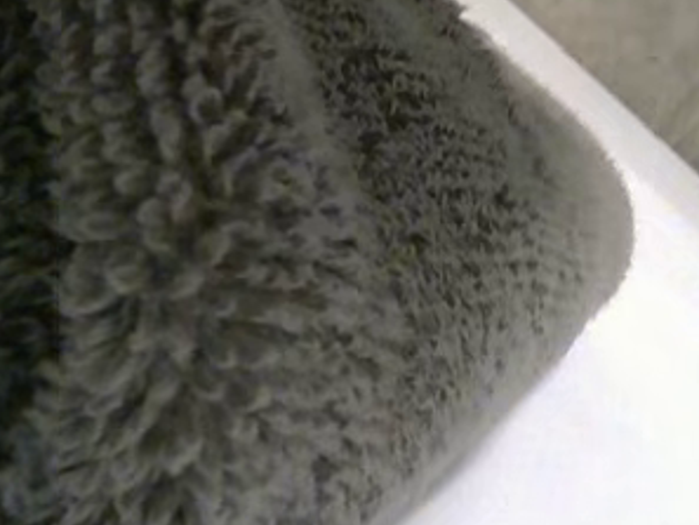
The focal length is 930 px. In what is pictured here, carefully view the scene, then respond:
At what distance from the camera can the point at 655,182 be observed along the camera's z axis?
487 millimetres

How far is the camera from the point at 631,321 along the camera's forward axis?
295 millimetres

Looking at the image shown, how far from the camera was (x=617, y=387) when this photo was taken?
0.825 feet

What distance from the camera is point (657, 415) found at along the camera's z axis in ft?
0.83

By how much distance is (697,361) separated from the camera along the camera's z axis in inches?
12.10

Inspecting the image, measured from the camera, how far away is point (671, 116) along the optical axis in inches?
24.73

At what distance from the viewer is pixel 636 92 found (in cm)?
64.0

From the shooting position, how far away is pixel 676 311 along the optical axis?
0.33 meters

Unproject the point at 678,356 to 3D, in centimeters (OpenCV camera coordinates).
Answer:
(10.5, 2.9, 30.0)

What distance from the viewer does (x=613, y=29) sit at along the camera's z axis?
64.4 centimetres
